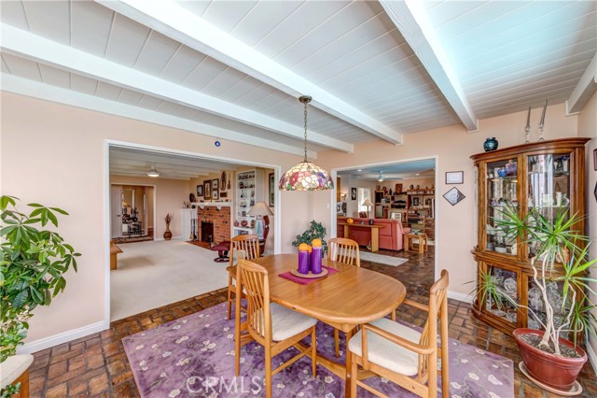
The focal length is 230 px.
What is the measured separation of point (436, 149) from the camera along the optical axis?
11.3 feet

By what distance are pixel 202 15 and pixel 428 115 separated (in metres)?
2.67

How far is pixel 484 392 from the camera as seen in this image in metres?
1.66

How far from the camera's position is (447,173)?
3.33 m

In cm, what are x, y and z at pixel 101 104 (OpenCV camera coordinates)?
(-207, -99, 246)

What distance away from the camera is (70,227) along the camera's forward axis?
232cm

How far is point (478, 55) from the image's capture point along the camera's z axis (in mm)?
1702

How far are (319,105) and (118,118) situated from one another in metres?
2.22

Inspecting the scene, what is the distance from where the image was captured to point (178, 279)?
4.05 meters

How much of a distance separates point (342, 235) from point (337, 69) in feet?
18.9

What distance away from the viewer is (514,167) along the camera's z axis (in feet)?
8.21

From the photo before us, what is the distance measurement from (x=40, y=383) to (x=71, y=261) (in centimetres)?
97

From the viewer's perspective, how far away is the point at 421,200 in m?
9.88

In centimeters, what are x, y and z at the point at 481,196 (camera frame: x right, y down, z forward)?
(216, -3, 276)

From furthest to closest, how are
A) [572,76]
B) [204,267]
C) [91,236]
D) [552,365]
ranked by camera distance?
[204,267] → [91,236] → [572,76] → [552,365]

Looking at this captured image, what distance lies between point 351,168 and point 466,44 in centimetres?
302

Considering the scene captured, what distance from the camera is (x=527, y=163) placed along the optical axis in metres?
2.36

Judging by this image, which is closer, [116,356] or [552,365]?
[552,365]

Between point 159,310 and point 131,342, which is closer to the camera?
point 131,342

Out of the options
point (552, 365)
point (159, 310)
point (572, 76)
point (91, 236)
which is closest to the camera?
point (552, 365)

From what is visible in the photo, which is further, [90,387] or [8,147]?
[8,147]

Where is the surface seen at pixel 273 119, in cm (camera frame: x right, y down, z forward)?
(-33, -106, 312)

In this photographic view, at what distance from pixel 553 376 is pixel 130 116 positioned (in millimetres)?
4434
